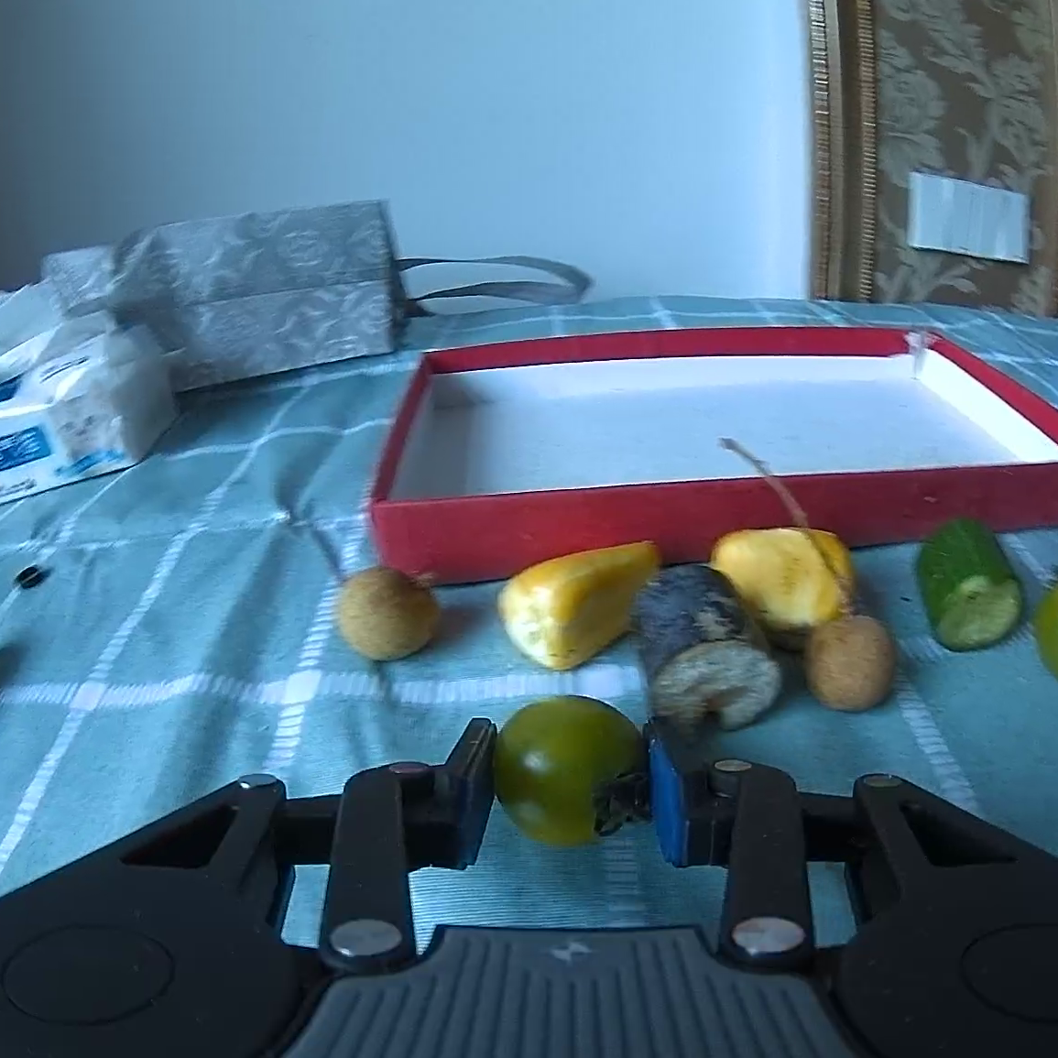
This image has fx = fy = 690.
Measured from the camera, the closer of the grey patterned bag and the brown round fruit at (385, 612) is the brown round fruit.
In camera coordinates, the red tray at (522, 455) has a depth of 12.5 in.
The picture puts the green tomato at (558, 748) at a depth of 5.2 in.
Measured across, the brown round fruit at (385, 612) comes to 1.2 in.
